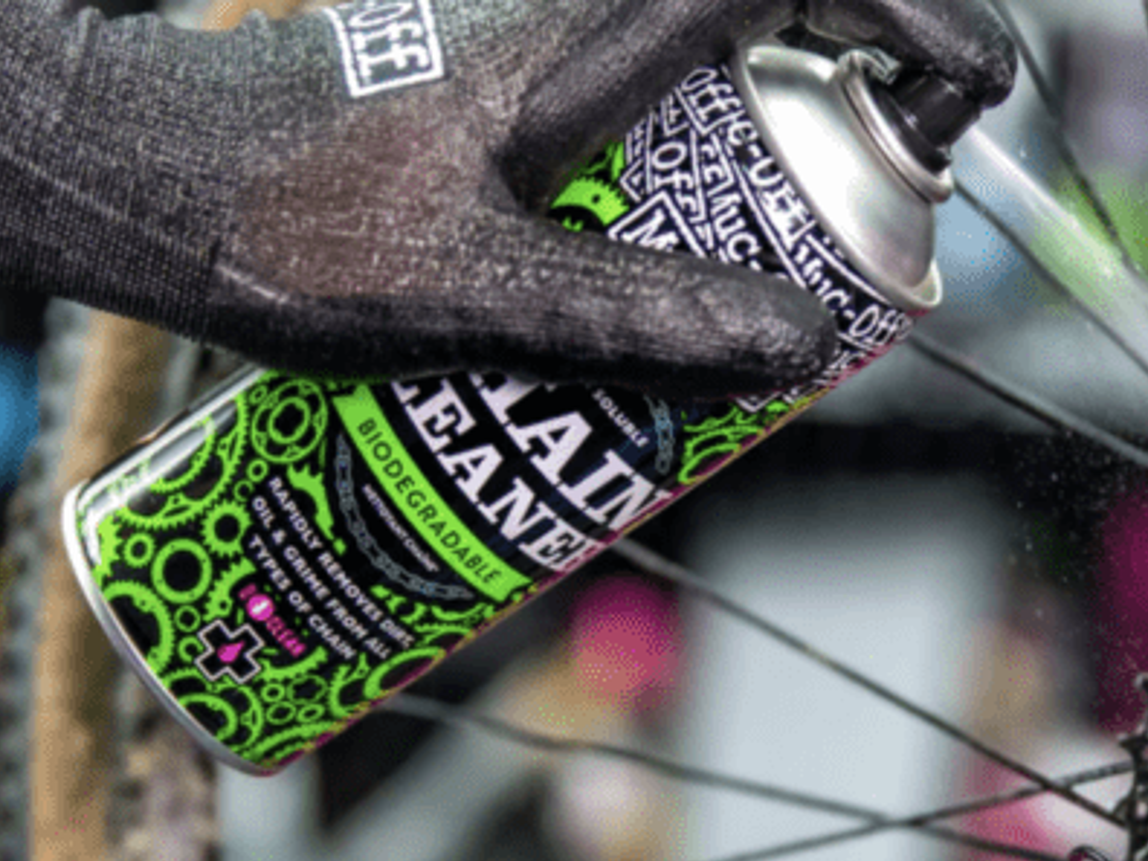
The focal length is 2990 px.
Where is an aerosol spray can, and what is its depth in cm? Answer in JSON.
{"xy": [500, 462], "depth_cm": 56.3}
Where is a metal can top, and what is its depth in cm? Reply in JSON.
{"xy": [850, 166], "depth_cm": 56.1}
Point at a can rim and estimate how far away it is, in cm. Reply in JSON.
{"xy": [868, 140], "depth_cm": 56.3}
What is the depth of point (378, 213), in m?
0.545
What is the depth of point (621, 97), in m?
0.550
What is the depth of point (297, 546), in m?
0.574
